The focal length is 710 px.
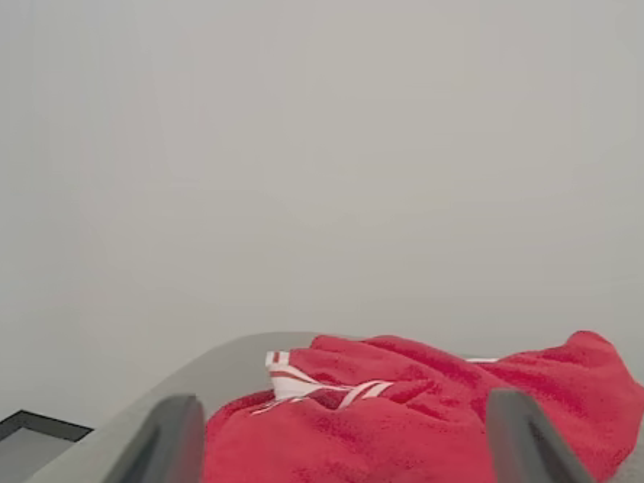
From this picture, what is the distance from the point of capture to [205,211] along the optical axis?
0.795m

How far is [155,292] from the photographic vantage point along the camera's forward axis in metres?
0.855

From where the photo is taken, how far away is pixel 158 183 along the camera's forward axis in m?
0.802

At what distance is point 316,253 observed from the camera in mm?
763

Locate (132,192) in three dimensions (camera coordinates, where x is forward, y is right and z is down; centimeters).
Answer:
(81.8, -21.3, -5.5)

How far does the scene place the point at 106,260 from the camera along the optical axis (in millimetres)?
865

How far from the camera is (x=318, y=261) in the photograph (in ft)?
2.512

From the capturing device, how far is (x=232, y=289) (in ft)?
2.673

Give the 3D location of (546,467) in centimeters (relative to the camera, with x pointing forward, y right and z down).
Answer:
(8.3, 2.7, 2.7)

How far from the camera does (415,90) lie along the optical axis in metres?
0.678

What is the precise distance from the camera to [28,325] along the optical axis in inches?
37.26
